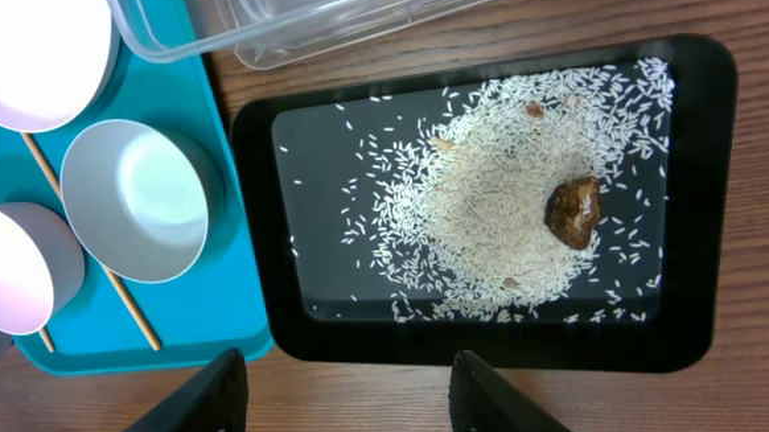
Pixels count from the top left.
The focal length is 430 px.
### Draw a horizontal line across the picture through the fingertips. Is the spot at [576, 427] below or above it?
Below.

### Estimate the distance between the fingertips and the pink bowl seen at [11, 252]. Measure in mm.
Roughly 419 mm.

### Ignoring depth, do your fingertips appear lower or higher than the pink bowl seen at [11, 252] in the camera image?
Lower.

